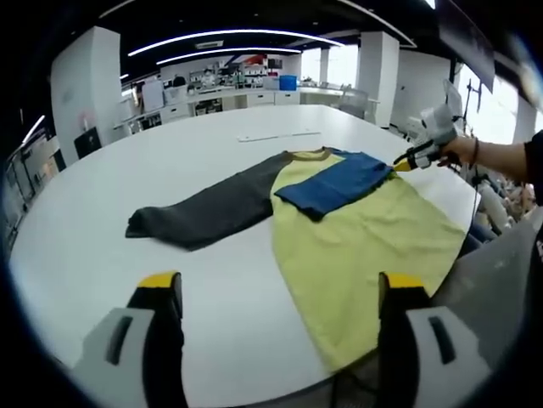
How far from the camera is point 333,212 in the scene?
0.933 feet

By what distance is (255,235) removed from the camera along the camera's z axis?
0.248 m

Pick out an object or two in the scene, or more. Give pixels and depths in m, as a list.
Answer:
- round white table (212, 280): 0.189 m
- garment (339, 229): 0.255 m

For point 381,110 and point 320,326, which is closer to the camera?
point 320,326

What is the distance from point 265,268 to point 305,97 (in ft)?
10.002

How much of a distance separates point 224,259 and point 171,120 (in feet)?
7.752

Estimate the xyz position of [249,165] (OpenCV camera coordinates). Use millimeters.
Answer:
(-70, -82, 412)

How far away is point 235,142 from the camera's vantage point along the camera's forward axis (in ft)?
1.769

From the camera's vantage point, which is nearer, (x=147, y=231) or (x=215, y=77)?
(x=147, y=231)

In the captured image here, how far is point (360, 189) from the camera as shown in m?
0.333

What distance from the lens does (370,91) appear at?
3274mm

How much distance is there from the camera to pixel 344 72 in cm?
400.0

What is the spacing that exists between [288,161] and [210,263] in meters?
0.292

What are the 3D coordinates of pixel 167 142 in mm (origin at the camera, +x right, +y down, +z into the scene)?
(-444, -230, 588)

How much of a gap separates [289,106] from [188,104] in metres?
1.564

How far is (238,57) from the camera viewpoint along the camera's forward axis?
4531mm

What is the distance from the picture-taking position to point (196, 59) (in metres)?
4.075

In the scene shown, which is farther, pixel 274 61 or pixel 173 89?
pixel 274 61
